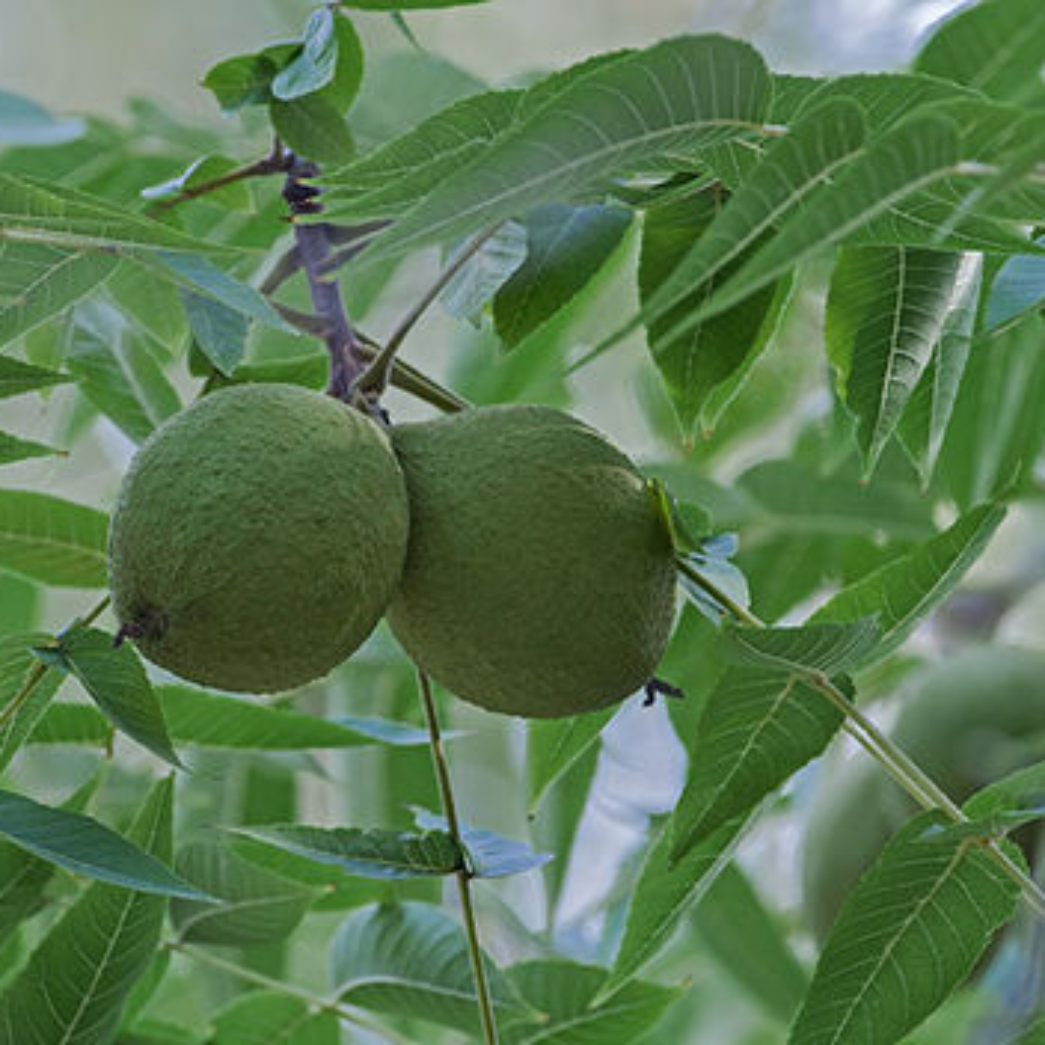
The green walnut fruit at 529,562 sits 51.9 centimeters from the camera.
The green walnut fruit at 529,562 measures 5.1 centimeters across.
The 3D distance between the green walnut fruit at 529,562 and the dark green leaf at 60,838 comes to 9.4 centimeters.
